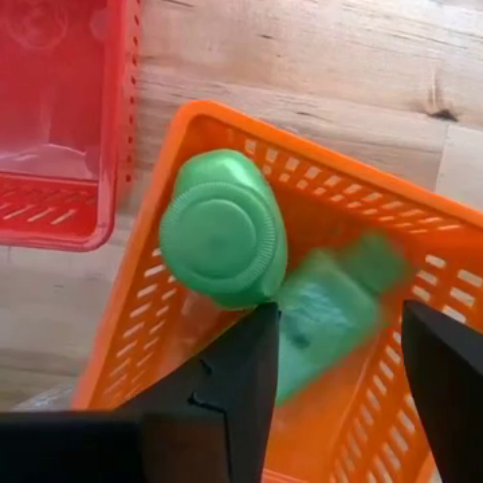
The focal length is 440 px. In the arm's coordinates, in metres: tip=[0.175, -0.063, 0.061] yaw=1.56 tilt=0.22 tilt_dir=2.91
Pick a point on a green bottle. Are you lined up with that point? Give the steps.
Green bottle: pixel (328, 299)
Going straight down, the gripper lands at: (325, 270)
Gap right in the picture ≈ 0.001 m
Gap up in the picture ≈ -0.011 m
Picture right, in the arm's axes = (cos(yaw), sin(yaw)) = (cos(1.56), sin(1.56)) = (0.011, 1.000)
Picture up, in the arm's axes = (-sin(yaw), cos(yaw)) = (-1.000, 0.011)
Move = gap right · picture right + gap up · picture up = 0.001 · (0.011, 1.000) + (-0.011) · (-1.000, 0.011) = (0.011, 0.001) m
New position = tip + move = (0.175, -0.063) + (0.011, 0.001) = (0.186, -0.062) m
Length of the move = √(0.011² + 0.001²) = 0.011 m
Lined up (within 0.02 m)? 0.011 < 0.02, so yes
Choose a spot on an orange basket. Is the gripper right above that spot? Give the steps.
Orange basket: pixel (345, 431)
Going straight down, the gripper lands at: (325, 270)
Gap right in the picture ≈ 0.012 m
Gap up in the picture ≈ -0.077 m
Picture right, in the arm's axes = (cos(yaw), sin(yaw)) = (cos(1.56), sin(1.56)) = (0.011, 1.000)
Picture up, in the arm's axes = (-sin(yaw), cos(yaw)) = (-1.000, 0.011)
Move = gap right · picture right + gap up · picture up = 0.012 · (0.011, 1.000) + (-0.077) · (-1.000, 0.011) = (0.077, 0.011) m
New position = tip + move = (0.175, -0.063) + (0.077, 0.011) = (0.252, -0.052) m
Length of the move = √(0.077² + 0.011²) = 0.078 m
Lined up (within 0.02 m)? 0.078 ≥ 0.02, so no
